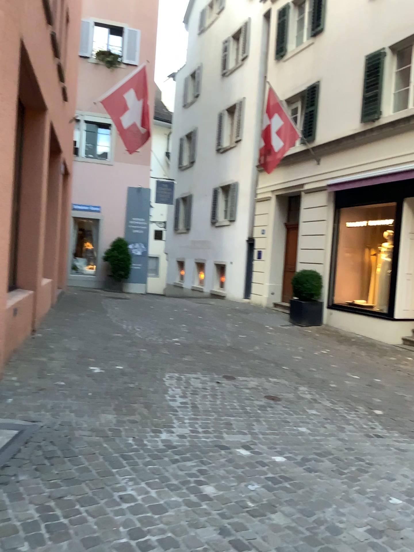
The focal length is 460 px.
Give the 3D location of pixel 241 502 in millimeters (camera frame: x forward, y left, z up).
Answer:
(2611, -201, -1320)

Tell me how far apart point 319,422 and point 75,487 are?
8.62ft

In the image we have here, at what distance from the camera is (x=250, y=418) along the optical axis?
4.24m

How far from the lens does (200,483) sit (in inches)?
109

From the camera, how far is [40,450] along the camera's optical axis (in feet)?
9.50

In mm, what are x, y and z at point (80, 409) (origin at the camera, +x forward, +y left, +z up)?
(3760, 1034, -1143)

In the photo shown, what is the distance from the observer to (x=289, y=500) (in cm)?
274

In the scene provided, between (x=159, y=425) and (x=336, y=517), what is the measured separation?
61.5 inches

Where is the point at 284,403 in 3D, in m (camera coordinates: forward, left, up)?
(4.89, -0.84, -1.42)

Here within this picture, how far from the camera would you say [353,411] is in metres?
4.97

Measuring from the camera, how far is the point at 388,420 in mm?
4852

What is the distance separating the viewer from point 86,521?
7.24 ft

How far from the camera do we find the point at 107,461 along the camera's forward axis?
9.37 feet

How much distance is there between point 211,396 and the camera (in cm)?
480
